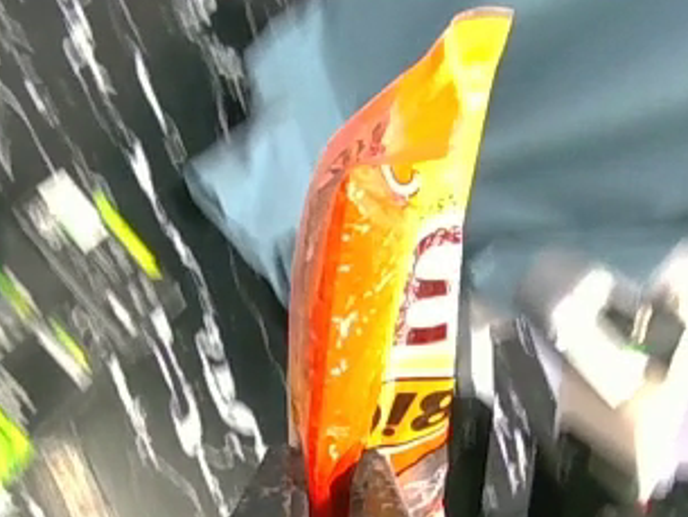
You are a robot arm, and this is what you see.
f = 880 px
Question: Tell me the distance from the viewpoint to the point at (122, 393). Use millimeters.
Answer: 545

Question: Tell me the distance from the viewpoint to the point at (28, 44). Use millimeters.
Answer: 587

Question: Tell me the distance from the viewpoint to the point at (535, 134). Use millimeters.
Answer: 689

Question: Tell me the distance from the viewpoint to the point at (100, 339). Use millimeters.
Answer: 485

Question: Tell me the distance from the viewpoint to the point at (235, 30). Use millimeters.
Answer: 736

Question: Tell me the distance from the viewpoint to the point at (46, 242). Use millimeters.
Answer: 482

